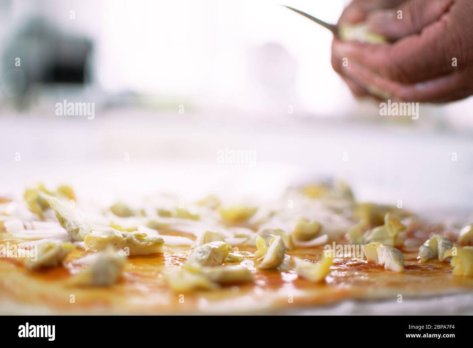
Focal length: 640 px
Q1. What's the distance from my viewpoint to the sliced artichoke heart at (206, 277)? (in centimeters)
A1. Maybe 31.7cm.

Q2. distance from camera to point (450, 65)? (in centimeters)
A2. That's 42.8cm.

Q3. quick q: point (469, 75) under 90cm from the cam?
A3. yes

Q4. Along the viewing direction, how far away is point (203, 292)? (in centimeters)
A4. Estimated at 31.0cm.

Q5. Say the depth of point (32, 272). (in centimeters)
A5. Its depth is about 32.4cm.

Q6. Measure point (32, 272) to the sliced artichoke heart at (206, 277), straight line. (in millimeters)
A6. Close to 89mm.

